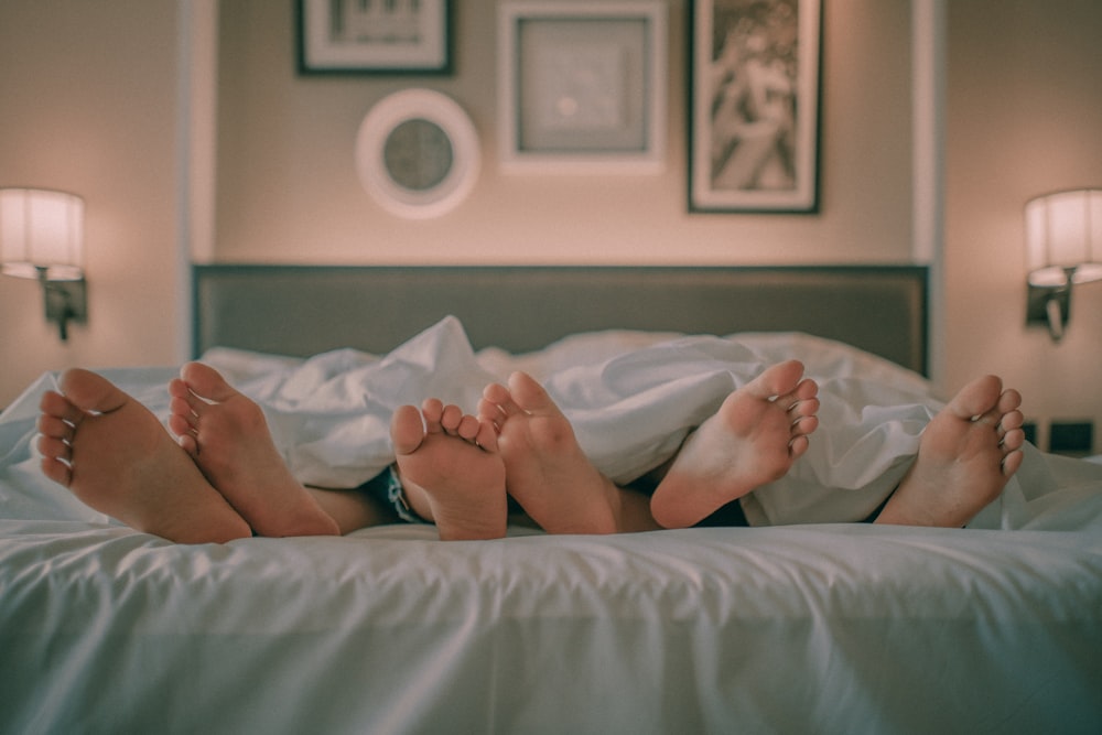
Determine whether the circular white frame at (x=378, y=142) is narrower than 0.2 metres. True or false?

False.

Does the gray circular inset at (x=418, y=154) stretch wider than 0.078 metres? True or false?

True.

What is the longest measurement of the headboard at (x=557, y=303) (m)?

1.77

